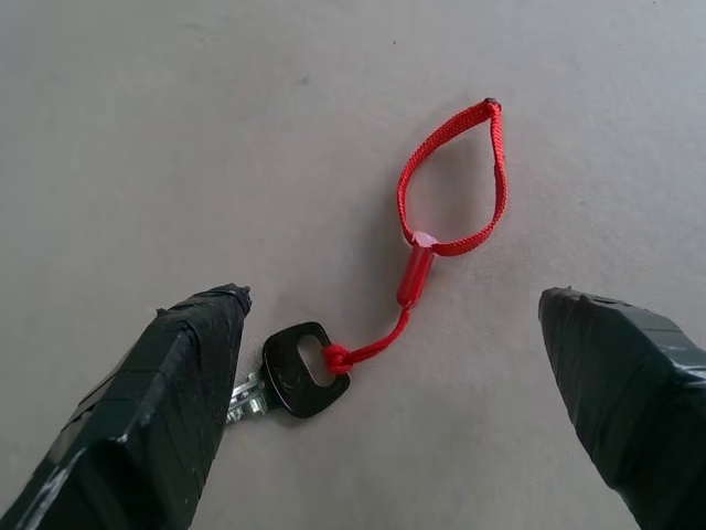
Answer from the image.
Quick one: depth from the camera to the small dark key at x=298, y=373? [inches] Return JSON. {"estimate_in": 4.8}
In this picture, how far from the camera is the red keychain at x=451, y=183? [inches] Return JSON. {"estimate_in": 5.3}
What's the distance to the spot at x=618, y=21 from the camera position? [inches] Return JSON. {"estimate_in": 5.9}
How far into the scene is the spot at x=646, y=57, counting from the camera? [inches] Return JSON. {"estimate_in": 5.7}
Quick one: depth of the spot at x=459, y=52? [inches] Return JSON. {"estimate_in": 5.9}
